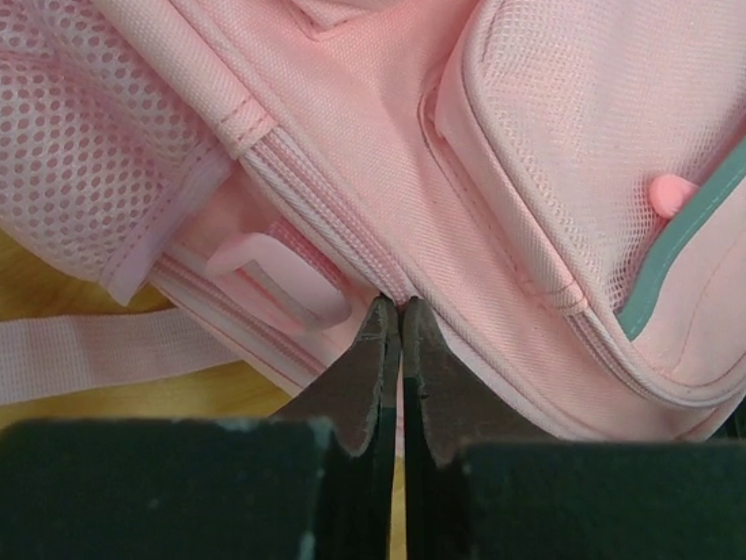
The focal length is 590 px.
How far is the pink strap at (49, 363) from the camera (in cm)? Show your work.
True size: about 2.6 cm
Opposite edges: (42, 318), (55, 395)
Size in the image = sqrt((55 - 42)^2 + (395 - 318)^2) = 78 px
Depth = focal length * true size / size in the image = 590 * 2.6 / 78 = 19.7 cm
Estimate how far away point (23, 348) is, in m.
0.19
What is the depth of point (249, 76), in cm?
11.8
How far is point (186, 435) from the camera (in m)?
0.03
